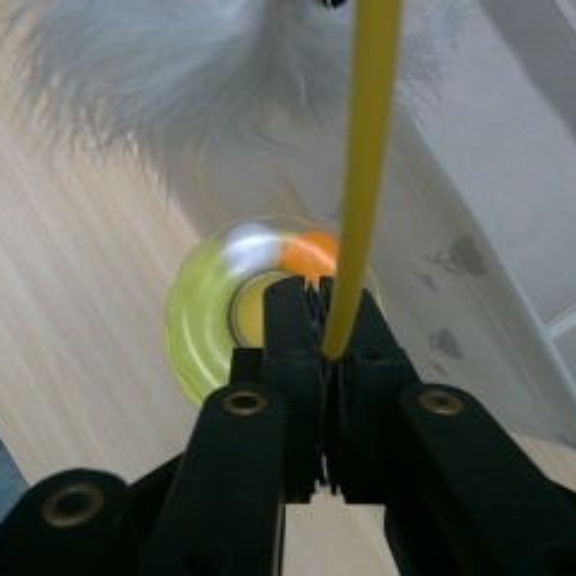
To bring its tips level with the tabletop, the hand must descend 11 in.
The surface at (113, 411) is 0 in above the tabletop.
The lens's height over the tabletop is 15 in.
